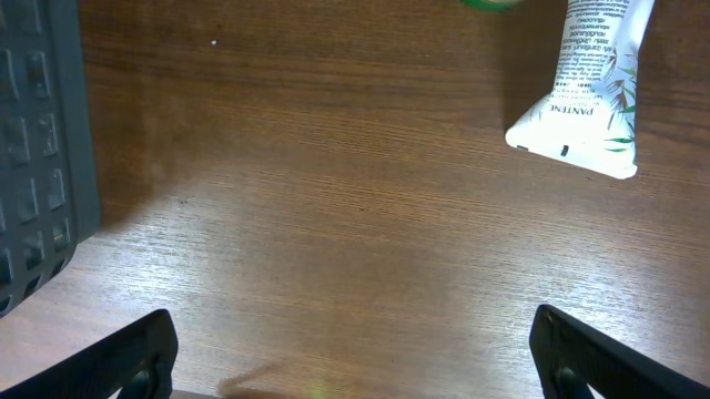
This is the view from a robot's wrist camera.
TCP line-up move for the tube at (587,100): Right 13 centimeters, then up 4 centimeters.
the basket at (32,166) lateral side vs the fingertips: Left.
